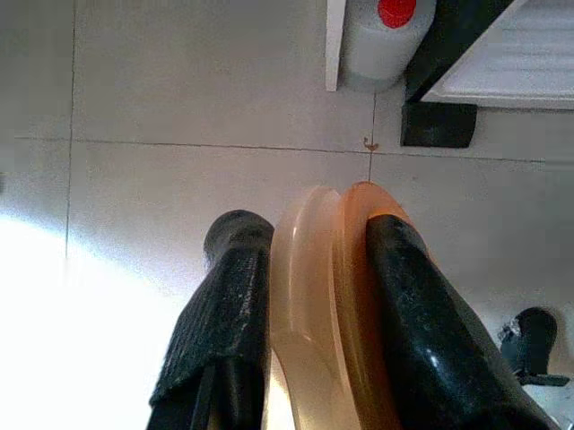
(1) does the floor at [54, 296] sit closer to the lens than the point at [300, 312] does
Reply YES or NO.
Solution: NO
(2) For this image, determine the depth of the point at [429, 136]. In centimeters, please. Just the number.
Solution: 62.3
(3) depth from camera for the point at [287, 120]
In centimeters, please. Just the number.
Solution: 66.4
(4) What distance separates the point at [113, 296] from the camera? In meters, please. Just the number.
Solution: 0.718
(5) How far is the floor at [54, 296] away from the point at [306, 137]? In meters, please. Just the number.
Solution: 0.599
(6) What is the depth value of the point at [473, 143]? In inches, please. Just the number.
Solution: 25.1
